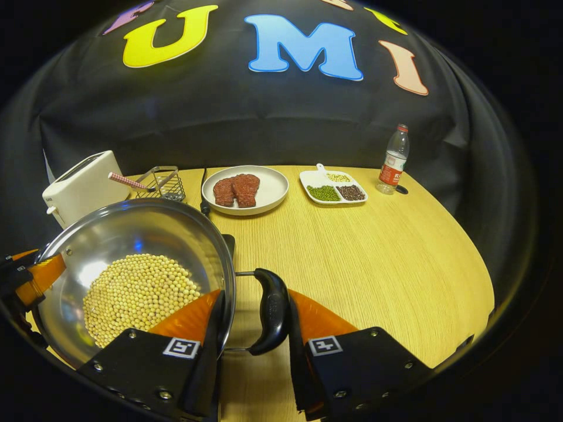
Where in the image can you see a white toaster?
(84, 187)

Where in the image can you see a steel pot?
(137, 234)

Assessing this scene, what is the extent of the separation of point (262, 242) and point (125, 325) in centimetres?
26.8

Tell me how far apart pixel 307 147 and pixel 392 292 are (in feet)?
1.685

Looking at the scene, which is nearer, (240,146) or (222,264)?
(222,264)

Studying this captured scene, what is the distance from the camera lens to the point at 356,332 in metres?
0.069

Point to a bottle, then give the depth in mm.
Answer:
(394,159), 428 mm

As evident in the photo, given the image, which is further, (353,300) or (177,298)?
(353,300)

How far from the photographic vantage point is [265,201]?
16.66 inches

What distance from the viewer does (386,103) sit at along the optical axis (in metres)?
0.472

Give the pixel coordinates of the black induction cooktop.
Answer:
(229, 242)

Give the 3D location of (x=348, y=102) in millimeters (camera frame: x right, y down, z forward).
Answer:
(228, -384, 481)

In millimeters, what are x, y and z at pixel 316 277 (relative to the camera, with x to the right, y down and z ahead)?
(59, 117, 277)

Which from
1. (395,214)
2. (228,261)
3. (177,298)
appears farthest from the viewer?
(395,214)

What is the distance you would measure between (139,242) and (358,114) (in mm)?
685

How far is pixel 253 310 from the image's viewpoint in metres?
0.221

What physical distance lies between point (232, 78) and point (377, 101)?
470mm

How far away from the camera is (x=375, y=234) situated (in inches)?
14.18

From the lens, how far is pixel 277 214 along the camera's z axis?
1.317 feet

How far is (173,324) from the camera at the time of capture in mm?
72

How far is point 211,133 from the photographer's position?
0.509 m

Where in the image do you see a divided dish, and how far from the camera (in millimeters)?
(333, 187), 474 millimeters
